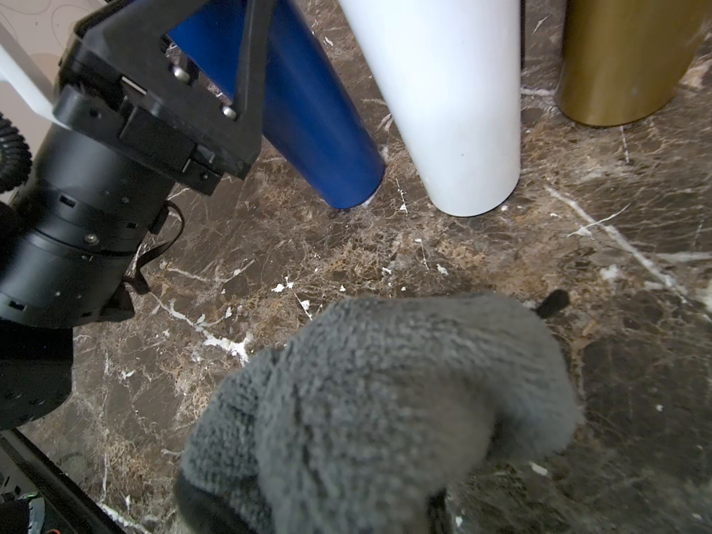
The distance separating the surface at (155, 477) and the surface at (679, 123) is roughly 45.8 cm.
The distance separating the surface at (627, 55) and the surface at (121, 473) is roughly 48.5 cm.
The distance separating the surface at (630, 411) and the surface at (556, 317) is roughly 5.0 cm.
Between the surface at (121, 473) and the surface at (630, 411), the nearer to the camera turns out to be the surface at (630, 411).
